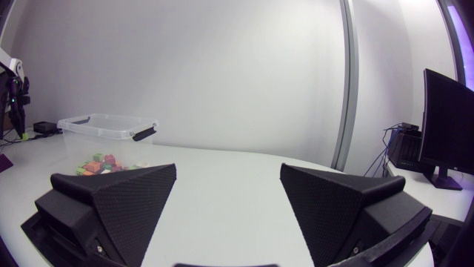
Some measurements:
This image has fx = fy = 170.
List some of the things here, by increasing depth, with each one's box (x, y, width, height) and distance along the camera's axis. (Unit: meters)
clear plastic bin: [58, 113, 100, 62], 0.290 m
small colorful block: [104, 154, 12, 11], 0.298 m
small colorful block: [93, 153, 11, 9], 0.300 m
small colorful block: [84, 162, 17, 11], 0.308 m

